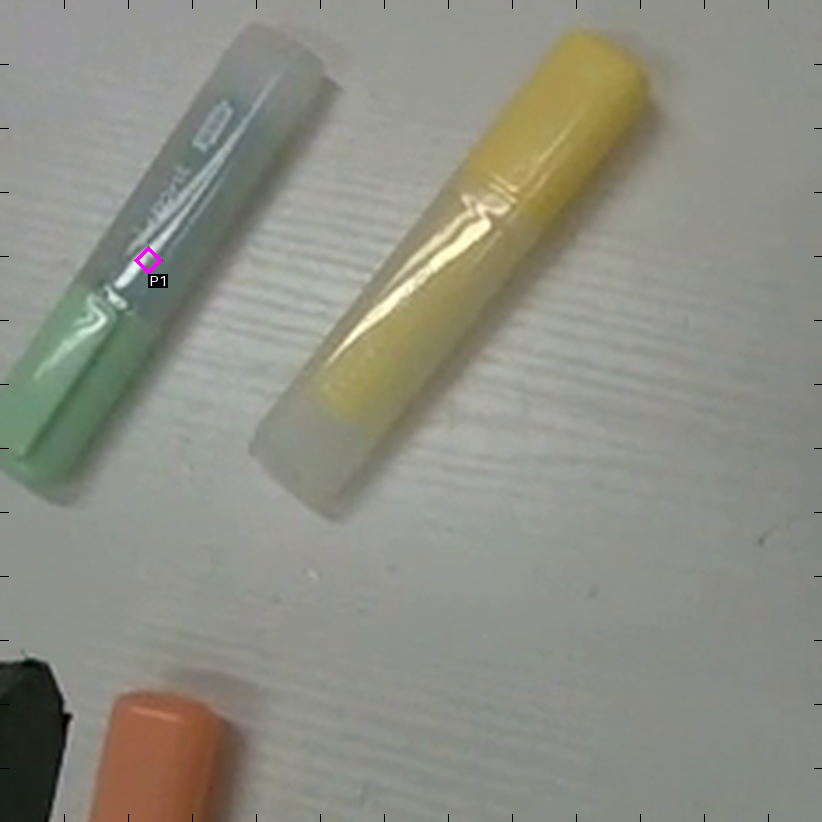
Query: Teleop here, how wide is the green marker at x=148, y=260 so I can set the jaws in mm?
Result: 23
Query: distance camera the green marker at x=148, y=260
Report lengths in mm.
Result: 309
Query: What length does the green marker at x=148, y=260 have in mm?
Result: 116
